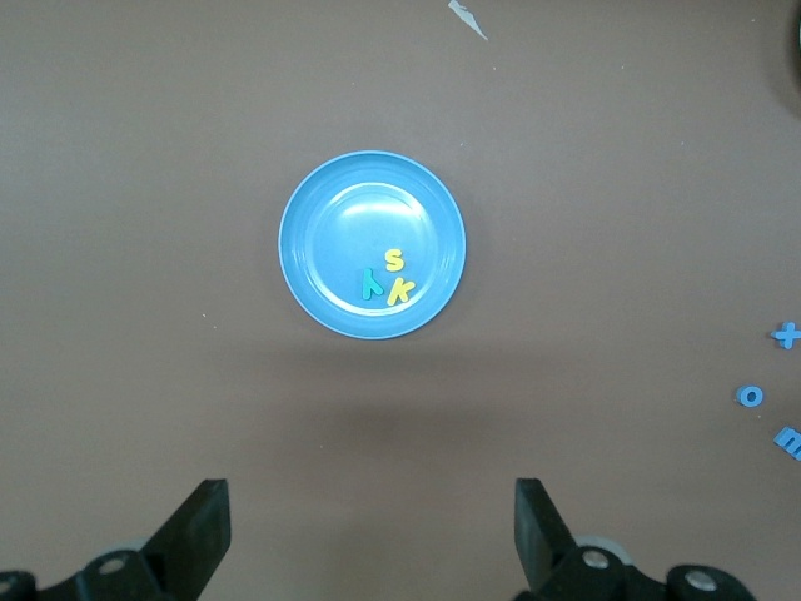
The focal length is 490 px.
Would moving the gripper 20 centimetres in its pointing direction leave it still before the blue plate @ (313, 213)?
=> yep
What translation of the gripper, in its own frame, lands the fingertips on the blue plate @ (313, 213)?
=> left 8.8 centimetres, up 13.0 centimetres and forward 36.9 centimetres
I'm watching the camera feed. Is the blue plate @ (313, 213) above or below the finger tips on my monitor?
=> above
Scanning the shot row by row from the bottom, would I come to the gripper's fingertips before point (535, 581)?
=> nope
